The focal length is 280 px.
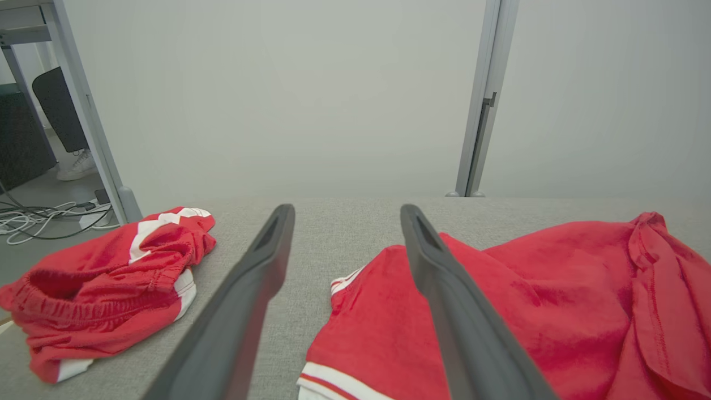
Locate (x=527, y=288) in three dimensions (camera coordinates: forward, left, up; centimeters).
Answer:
(22.3, -14.0, -7.1)

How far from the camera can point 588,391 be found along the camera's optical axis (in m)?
0.17

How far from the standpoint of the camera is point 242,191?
78.3cm

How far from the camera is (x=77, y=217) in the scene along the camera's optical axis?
105.8 cm

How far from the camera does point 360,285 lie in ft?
0.81

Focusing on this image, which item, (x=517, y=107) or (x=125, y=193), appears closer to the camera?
(x=517, y=107)

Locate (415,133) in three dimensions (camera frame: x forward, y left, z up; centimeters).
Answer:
(68.4, -14.9, 16.4)

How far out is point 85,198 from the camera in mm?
1213

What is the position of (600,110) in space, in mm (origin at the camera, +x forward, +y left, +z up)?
(637, -586, 213)

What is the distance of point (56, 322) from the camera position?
199 mm

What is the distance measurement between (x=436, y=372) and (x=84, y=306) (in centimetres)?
26.4

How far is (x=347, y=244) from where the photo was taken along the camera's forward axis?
33.4cm

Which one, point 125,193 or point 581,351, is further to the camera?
point 125,193

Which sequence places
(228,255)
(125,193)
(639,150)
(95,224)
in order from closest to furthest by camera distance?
(228,255)
(639,150)
(125,193)
(95,224)

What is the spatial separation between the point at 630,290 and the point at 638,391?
11.4 centimetres

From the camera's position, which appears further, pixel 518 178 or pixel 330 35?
pixel 518 178

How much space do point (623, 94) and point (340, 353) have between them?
0.84 meters

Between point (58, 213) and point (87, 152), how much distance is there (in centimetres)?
65.4

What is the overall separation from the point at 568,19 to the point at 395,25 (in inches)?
14.46

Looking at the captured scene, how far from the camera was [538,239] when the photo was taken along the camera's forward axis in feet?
0.94

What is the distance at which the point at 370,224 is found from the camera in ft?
1.23

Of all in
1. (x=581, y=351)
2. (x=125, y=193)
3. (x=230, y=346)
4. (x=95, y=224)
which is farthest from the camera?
(x=95, y=224)

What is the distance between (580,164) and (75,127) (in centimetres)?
207.7
